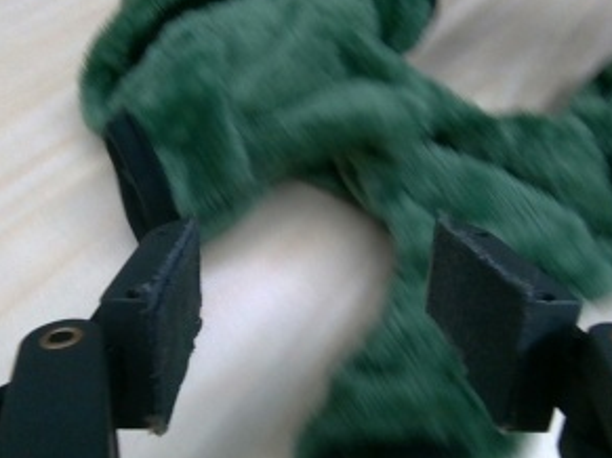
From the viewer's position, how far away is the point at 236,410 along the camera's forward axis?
0.490 ft

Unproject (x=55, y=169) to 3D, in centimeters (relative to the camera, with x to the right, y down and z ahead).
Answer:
(-11.1, -2.6, 19.4)

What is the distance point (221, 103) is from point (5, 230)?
0.104 meters

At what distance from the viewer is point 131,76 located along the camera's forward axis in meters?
0.180

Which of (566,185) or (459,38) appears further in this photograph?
(459,38)

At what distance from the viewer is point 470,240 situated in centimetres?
9.1

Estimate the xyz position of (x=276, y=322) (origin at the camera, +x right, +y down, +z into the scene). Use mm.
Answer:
(-11, 34, 167)

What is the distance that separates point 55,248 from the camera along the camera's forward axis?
0.570ft

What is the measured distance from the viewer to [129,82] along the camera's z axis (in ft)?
0.581

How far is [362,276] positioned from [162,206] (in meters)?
0.080

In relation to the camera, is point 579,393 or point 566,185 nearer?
point 579,393

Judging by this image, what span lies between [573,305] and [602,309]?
0.437ft

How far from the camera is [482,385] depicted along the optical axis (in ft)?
0.273

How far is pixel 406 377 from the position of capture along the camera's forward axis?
13.4cm

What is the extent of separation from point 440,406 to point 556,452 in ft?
0.164

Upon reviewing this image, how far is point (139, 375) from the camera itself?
0.228 ft

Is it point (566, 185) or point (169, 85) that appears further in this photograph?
point (566, 185)
